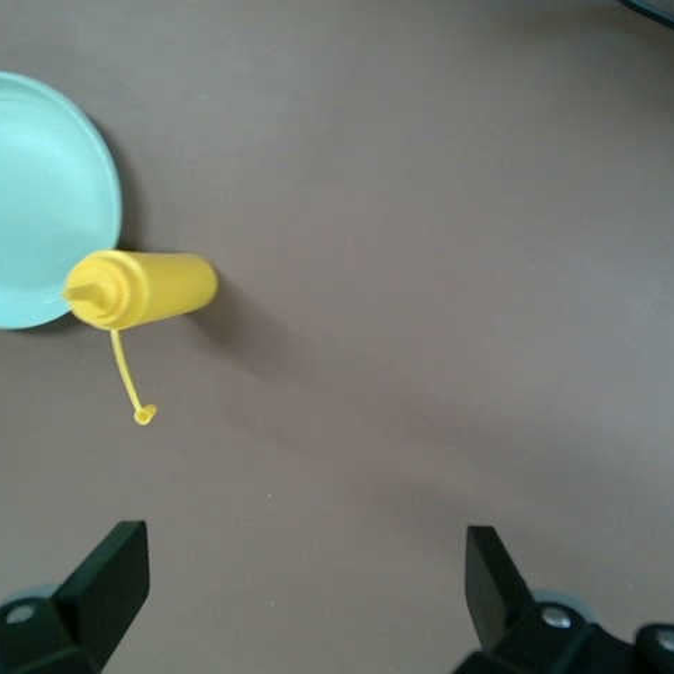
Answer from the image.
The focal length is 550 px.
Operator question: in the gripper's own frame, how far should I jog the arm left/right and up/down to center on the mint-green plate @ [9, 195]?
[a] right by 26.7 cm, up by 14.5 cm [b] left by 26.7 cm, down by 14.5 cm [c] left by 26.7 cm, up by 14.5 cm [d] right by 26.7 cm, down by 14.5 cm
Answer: c
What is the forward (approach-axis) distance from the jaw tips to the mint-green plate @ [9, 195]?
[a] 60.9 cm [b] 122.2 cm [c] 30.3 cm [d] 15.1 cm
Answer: c
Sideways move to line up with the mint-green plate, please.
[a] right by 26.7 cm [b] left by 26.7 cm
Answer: b
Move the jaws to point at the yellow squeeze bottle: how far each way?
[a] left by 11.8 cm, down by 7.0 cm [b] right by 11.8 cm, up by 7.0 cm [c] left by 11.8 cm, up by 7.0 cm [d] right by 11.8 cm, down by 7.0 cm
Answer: c
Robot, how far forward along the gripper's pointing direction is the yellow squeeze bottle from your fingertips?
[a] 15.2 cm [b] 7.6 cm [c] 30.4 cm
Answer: a
